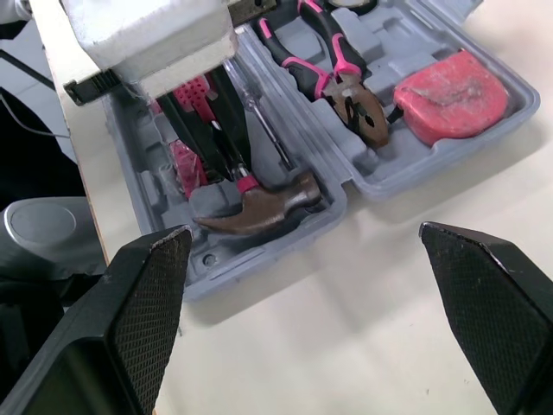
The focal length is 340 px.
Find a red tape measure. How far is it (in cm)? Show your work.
Position in the image: (449, 96)
Edge pixels: (408, 125), (494, 75)
Span in pixels = √((494 − 408)² + (125 − 75)²) = 99 px
Actual span ≈ 6.0 cm
Distance = focal length × actual span / span in pixels = 340 × 6.0 / 99 = 20.6 cm
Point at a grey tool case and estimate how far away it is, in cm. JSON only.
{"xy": [258, 260], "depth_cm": 18.9}
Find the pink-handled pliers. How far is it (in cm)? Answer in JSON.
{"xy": [349, 89], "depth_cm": 22.7}
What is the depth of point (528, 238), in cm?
18.6
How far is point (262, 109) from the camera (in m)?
0.24
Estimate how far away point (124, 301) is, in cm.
6.1
